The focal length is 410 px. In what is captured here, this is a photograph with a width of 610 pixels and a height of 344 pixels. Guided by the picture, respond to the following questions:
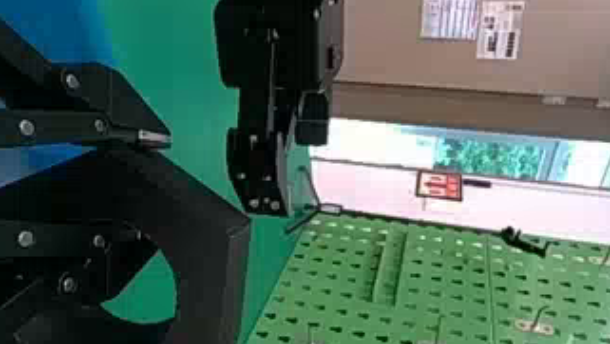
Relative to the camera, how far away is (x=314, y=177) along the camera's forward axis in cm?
164.3

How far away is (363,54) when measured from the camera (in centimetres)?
256.5

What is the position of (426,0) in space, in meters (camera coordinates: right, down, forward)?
(0.693, -0.972, 2.306)

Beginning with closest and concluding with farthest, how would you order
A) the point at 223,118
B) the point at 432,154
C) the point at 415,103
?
the point at 223,118
the point at 415,103
the point at 432,154

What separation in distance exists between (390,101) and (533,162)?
1.666 meters

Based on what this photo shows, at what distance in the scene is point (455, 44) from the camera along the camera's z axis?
2.343m

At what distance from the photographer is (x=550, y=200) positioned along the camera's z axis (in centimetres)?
139.8

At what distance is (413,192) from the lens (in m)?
1.508

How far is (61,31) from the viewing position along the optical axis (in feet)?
1.028

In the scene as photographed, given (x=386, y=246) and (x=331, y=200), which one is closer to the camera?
(x=386, y=246)

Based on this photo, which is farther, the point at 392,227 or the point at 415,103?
the point at 415,103

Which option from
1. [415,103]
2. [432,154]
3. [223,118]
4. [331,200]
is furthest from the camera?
[432,154]

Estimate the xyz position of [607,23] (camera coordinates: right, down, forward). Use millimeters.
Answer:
(1563, -770, 2017)

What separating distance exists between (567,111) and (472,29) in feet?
2.400

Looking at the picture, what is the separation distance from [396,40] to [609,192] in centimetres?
147.0

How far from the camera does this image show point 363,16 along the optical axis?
8.113 ft

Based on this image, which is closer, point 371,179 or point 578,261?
point 578,261

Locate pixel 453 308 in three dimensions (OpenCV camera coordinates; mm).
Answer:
(331, 305, 882)

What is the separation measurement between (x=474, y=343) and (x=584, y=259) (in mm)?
424

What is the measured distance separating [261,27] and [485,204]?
4.574 feet

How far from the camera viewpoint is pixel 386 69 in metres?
2.555

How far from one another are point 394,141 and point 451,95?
1026 millimetres

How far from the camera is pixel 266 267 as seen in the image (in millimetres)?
924
